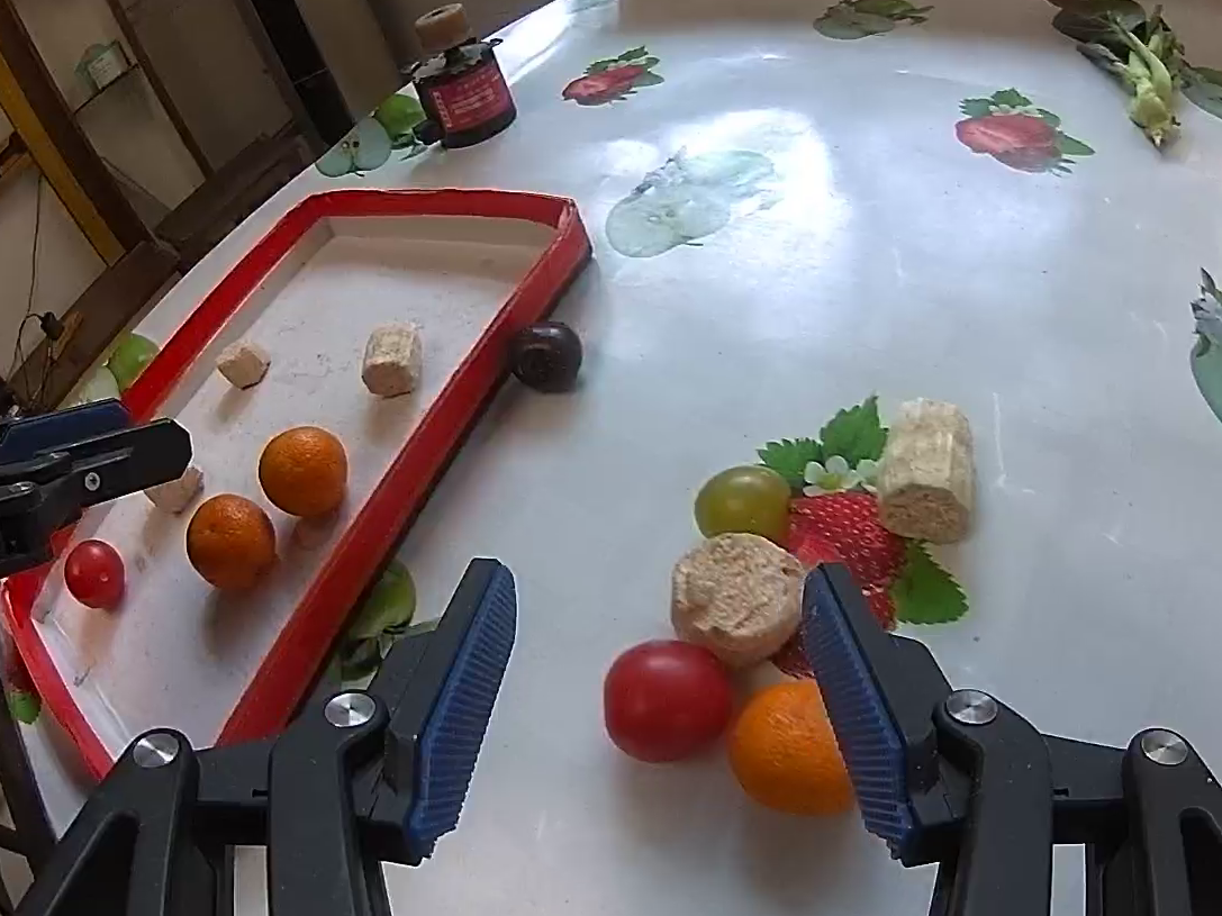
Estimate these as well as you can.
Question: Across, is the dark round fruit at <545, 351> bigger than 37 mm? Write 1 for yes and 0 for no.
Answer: 0

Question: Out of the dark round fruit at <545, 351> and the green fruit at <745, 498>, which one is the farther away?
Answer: The dark round fruit, I'd say.

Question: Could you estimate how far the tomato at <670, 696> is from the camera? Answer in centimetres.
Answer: Looks like 15.5 cm.

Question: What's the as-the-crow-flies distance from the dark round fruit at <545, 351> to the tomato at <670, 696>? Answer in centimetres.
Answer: 13.7 cm

